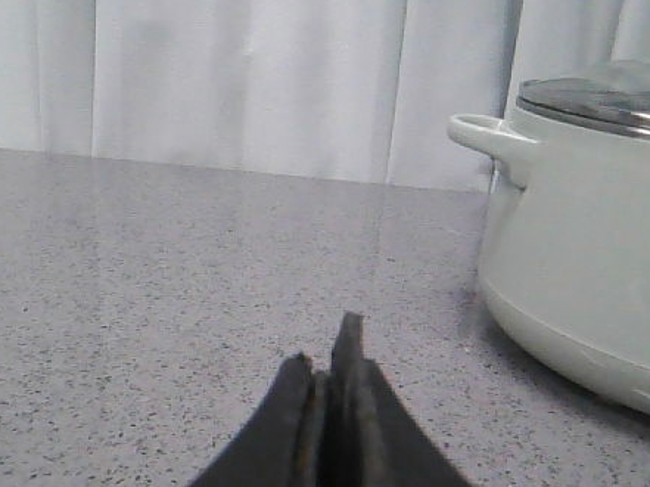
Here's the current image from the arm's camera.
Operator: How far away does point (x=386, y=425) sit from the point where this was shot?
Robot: Around 96 millimeters
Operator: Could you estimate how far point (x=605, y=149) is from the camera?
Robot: Around 313 millimeters
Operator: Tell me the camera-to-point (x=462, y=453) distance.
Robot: Around 302 millimeters
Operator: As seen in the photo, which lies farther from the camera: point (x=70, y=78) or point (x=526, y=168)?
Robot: Point (x=70, y=78)
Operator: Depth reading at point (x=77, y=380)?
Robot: Around 335 millimeters
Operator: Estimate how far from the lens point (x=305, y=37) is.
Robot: Around 742 millimeters
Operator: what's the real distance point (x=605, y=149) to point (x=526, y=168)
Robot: Around 46 millimeters
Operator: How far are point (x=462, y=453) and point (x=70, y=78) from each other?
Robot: Around 609 millimeters
